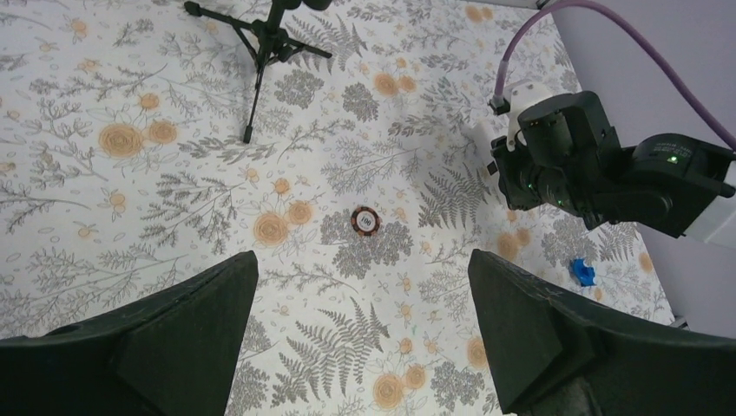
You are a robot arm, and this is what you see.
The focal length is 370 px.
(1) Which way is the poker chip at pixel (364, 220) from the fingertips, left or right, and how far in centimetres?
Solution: left: 0.6 cm
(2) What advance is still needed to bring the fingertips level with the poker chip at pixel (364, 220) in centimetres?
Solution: 22.3 cm
